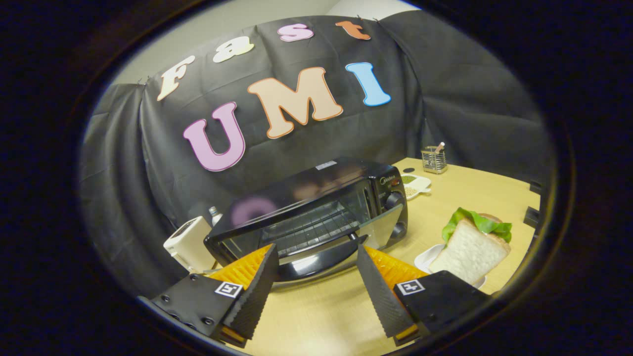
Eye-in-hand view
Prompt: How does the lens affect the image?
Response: It gives a distorted fisheye view with dark, rounded edges.

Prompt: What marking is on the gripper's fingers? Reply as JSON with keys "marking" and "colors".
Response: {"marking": "square fiducial tags", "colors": ["black", "white"]}

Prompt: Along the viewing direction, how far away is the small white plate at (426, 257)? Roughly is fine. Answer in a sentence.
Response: Seen from the camera, the small white plate at (426, 257) lies at a depth of 23 centimetres.

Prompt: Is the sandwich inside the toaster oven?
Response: No, it's on the table.

